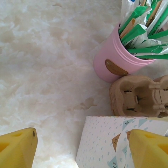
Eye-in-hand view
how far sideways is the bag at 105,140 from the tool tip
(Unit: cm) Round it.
Right by 3 centimetres

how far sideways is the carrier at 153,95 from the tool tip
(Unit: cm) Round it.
Right by 16 centimetres

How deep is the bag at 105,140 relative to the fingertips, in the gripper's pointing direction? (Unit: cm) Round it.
7 centimetres

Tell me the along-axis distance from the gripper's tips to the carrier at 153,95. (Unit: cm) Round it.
20 centimetres

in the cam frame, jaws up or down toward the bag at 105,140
Down

